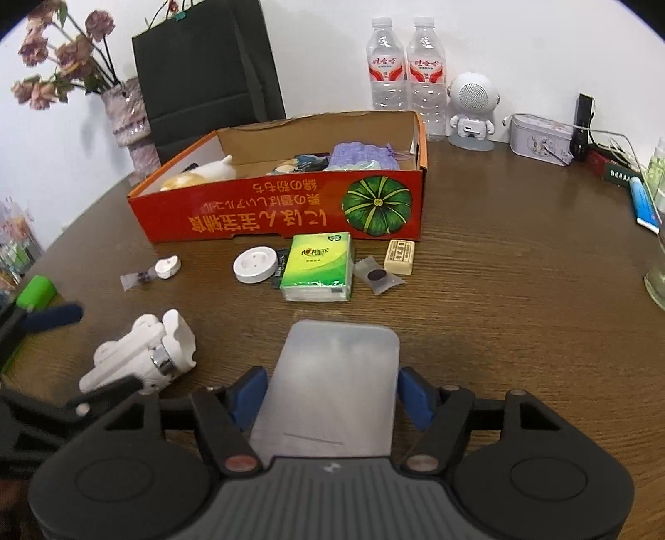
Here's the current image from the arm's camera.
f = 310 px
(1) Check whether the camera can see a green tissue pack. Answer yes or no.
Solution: Yes
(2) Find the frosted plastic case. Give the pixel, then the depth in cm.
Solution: 333,386, 13.2 centimetres
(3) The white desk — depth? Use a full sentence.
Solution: This photo doesn't show any white desk.
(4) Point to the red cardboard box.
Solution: 249,216
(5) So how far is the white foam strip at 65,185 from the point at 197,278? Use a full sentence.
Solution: This image doesn't seem to have a white foam strip in it.
